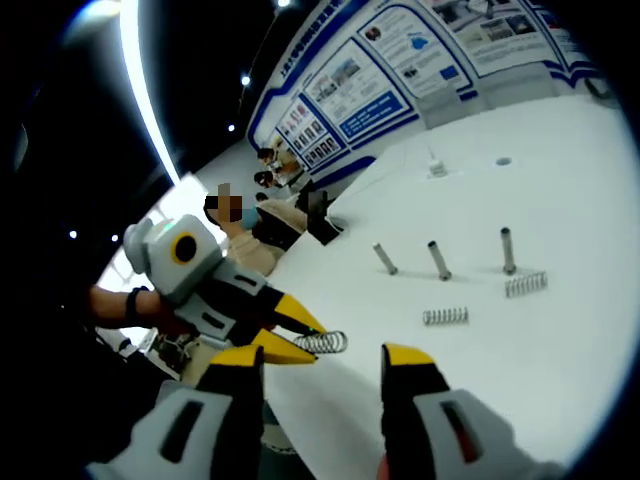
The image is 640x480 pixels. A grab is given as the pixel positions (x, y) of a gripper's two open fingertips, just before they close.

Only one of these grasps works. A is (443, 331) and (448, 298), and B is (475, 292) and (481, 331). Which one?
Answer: A

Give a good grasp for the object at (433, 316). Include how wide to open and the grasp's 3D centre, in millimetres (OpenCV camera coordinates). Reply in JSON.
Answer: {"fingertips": [[411, 318], [481, 309]], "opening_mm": 86, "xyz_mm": [133, 74, 193]}

